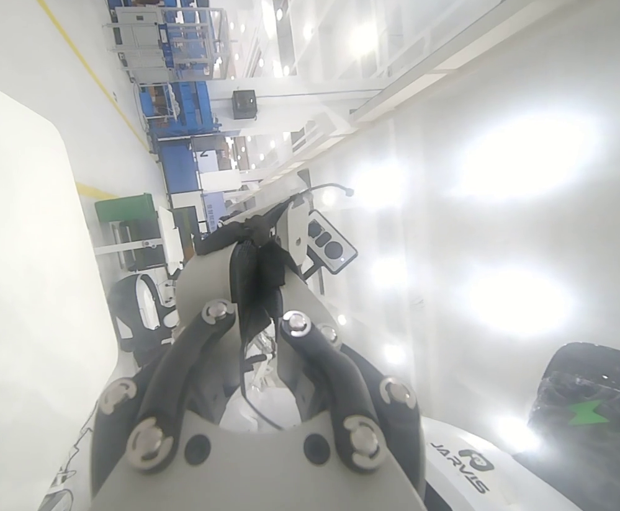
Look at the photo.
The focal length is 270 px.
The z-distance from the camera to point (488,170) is 2.863 m.
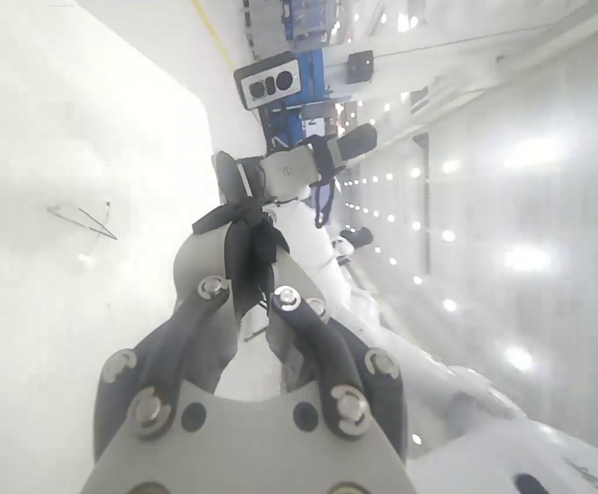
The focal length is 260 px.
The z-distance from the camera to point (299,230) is 0.370 m.
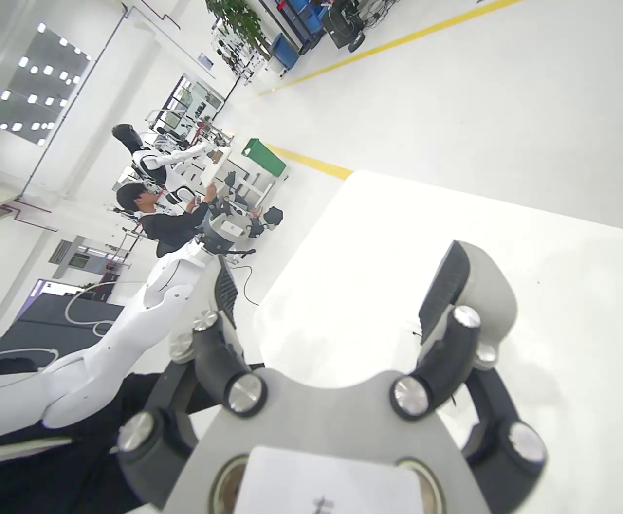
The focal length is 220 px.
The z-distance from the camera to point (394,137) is 1.667 m.
